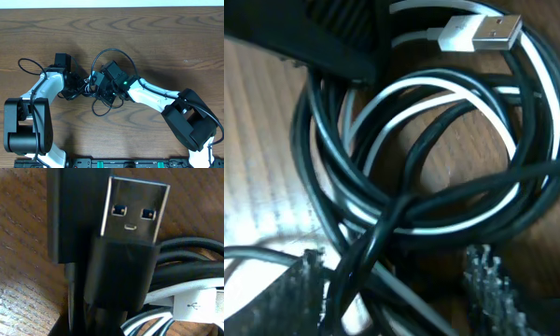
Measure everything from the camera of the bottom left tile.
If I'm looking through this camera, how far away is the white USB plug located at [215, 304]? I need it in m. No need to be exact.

0.10 metres

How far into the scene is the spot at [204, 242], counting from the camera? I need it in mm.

93 millimetres

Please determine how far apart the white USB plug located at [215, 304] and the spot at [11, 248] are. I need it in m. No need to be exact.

0.08 metres

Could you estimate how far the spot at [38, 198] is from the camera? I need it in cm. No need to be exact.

7 centimetres

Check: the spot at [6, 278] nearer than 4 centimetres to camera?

no

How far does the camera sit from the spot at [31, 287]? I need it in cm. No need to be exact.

8 centimetres

